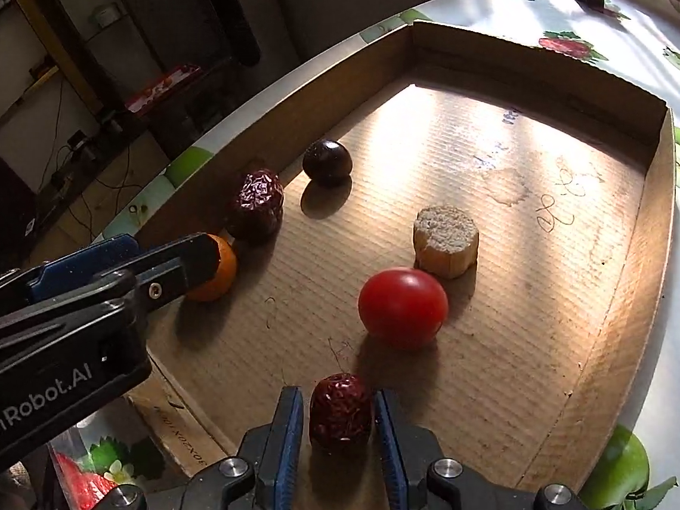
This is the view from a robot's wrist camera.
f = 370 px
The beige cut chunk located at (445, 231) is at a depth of 14cm.
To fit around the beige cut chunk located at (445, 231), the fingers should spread 3cm.
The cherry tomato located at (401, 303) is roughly 3cm across.
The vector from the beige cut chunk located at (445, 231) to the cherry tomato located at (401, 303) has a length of 4cm.
